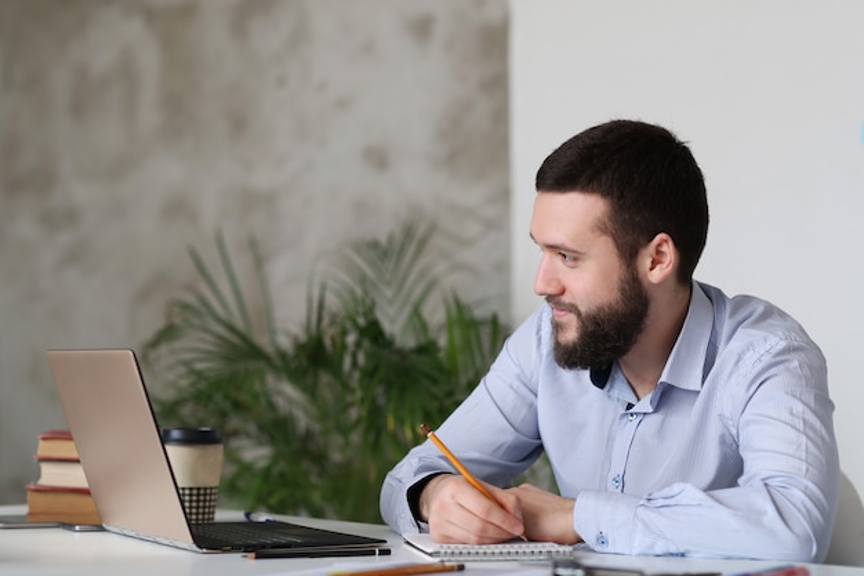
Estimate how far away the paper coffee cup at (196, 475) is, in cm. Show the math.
Endpoints: (193, 428), (193, 523)
Real span ≈ 12.6 cm
Span in pixels = 523 - 428 = 95 px
Focal length ≈ 2100 px
Depth = focal length * real span / span in pixels = 2100 * 12.6 / 95 = 278.5 cm
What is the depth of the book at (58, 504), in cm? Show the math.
Endpoints: (27, 502), (96, 507)
Real span ≈ 9.6 cm
Span in pixels = sqrt((96 - 27)^2 + (507 - 502)^2) = 69 px
Depth = focal length * real span / span in pixels = 2100 * 9.6 / 69 = 292.2 cm
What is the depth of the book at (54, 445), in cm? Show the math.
Endpoints: (35, 455), (78, 455)
Real span ≈ 6.0 cm
Span in pixels = 78 - 35 = 43 px
Depth = focal length * real span / span in pixels = 2100 * 6.0 / 43 = 293.0 cm
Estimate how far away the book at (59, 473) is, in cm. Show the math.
Endpoints: (36, 482), (88, 484)
Real span ≈ 7.2 cm
Span in pixels = sqrt((88 - 36)^2 + (484 - 482)^2) = 52 px
Depth = focal length * real span / span in pixels = 2100 * 7.2 / 52 = 290.8 cm
